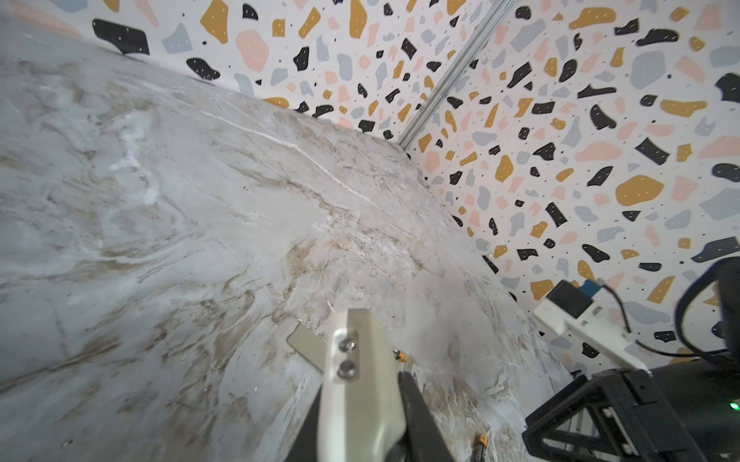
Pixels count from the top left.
**What's the distance to the surface at (x=110, y=141) from the camera position? Report lengths in centimetres. No need to be exact. Digits only.**
27

**The surface at (x=126, y=293) is how far from the camera? Report lengths in centimetres. No need to be exact. Digits only.**
20

**Estimate how far from the lens the surface at (x=90, y=293) is. Report lengths in centimetres. No need to be exact. Digits only.**
19

**Looking at this photo, is the surface at (x=226, y=255) farther from the camera than the surface at (x=507, y=403)? True or false?**
false

**How far does the surface at (x=283, y=280) lie from the point of view of this shot? Report lengths in centimetres. No need to be exact. Digits only.**
29

**Camera-to-surface at (x=429, y=314) range? Report lengths in centimetres. No need to be exact. Digits only.**
40

